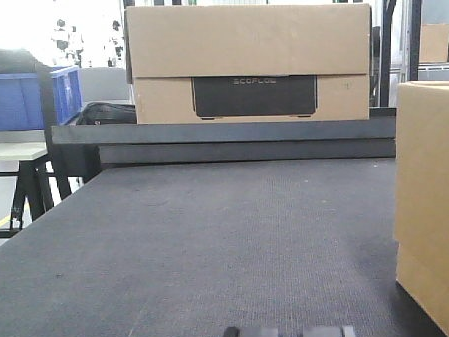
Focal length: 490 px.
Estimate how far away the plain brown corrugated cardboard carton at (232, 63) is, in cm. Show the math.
Physical size ≈ 48.6 cm
Edges: (132, 64), (369, 62)
Size in the image = √((369 − 132)² + (64 − 62)²) = 237 px
Distance from the camera = focal length × physical size / size in the image = 490 × 48.6 / 237 = 100.5 cm
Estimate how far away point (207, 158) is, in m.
1.060
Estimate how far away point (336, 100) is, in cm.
105.6
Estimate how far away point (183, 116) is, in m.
1.045
